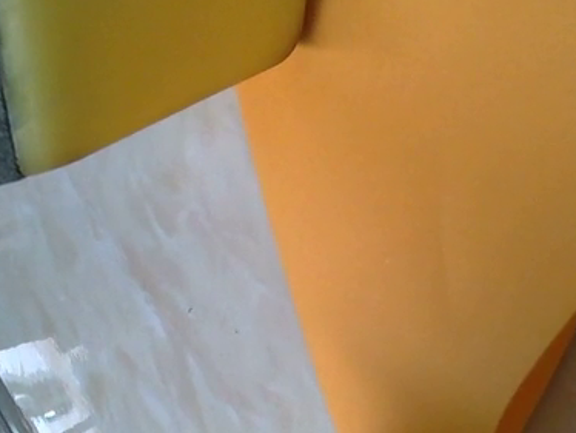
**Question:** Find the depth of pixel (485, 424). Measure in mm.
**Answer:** 71 millimetres.

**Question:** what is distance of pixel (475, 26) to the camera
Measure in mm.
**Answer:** 65 millimetres.

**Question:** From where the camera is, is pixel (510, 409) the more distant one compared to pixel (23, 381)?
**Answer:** No.

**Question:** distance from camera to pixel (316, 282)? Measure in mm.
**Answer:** 93 millimetres.

